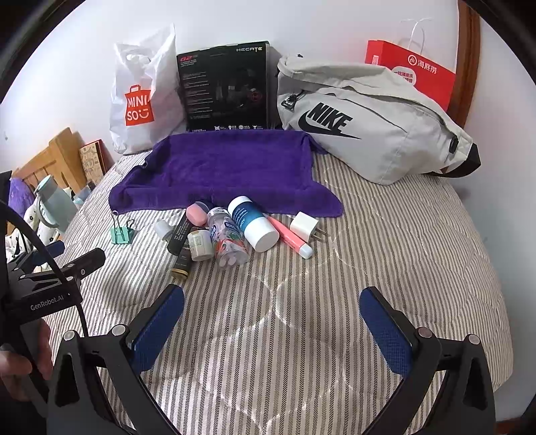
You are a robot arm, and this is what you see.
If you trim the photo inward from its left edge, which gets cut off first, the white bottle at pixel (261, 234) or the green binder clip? The green binder clip.
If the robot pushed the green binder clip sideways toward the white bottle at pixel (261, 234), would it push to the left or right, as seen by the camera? Right.
